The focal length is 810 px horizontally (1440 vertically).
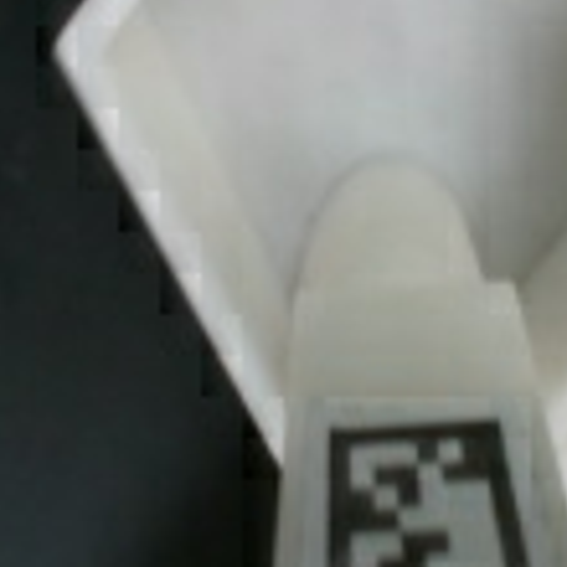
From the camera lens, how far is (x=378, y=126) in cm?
14.0

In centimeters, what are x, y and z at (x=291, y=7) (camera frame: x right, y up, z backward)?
(0.1, 2.6, -13.6)

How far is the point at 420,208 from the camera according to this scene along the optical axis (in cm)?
13.7

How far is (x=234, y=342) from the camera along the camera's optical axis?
0.122 m

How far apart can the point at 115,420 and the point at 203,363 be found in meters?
0.017

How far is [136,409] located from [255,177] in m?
0.034

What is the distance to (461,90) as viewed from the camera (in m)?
0.139

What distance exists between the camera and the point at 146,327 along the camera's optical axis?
0.149 metres

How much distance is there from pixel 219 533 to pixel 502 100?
7.0cm

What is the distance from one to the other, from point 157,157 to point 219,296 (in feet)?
0.046

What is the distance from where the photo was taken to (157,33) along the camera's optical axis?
0.452 ft

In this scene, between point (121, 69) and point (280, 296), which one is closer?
point (121, 69)

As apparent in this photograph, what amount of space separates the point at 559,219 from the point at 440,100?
0.084 feet

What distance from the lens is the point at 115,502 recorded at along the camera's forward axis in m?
0.157

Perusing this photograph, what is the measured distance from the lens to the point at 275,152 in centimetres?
14.2

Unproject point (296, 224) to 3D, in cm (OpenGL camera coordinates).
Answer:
(0.2, 0.6, -14.4)

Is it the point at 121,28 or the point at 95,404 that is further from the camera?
the point at 95,404

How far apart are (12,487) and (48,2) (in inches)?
2.03

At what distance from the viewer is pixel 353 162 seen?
0.465ft

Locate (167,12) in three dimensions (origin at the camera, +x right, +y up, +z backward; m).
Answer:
(-0.019, 0.025, -0.137)
